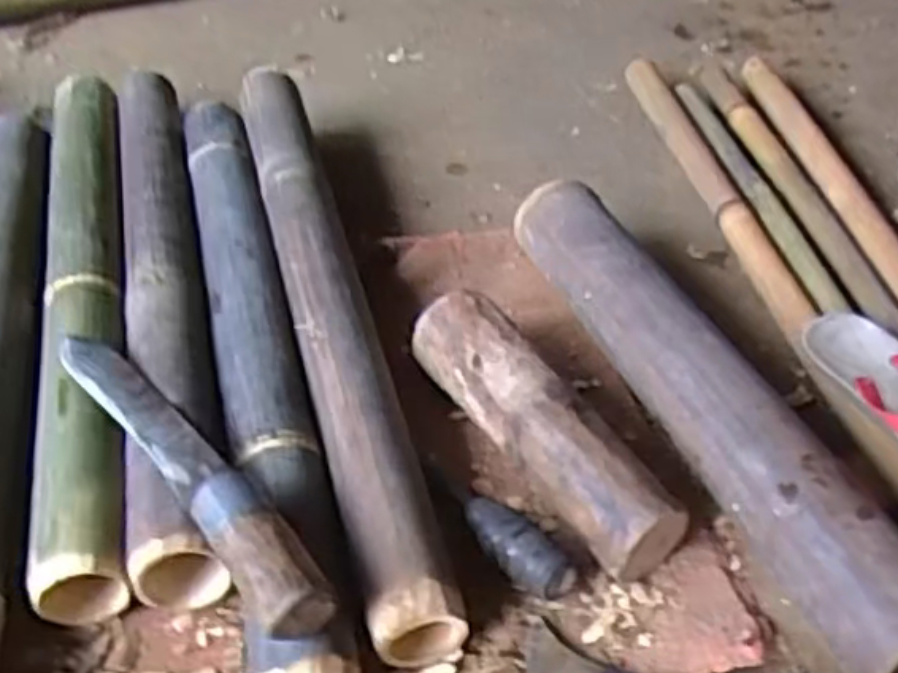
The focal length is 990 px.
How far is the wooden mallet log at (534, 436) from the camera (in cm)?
70.3
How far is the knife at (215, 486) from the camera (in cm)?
62.2
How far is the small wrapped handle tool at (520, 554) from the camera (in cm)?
64.4
